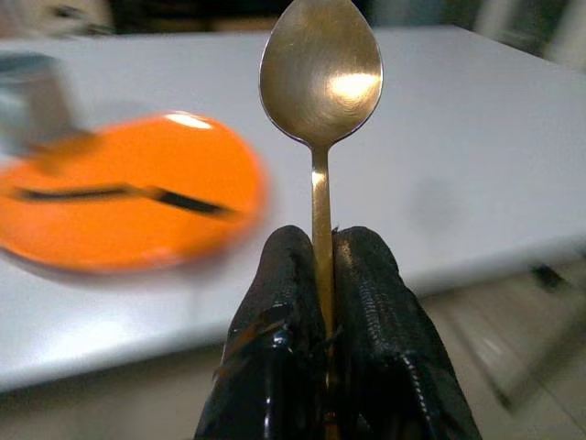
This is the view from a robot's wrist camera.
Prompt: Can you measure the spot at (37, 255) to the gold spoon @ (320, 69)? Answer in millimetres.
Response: about 248 millimeters

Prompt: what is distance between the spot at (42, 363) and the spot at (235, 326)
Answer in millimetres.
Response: about 209 millimeters

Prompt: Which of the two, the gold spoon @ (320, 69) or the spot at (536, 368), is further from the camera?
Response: the spot at (536, 368)

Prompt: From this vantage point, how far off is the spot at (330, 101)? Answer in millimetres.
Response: about 117 millimeters

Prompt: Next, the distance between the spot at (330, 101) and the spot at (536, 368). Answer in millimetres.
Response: about 1030 millimeters

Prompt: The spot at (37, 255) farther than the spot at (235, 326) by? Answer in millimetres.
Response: about 196 millimeters

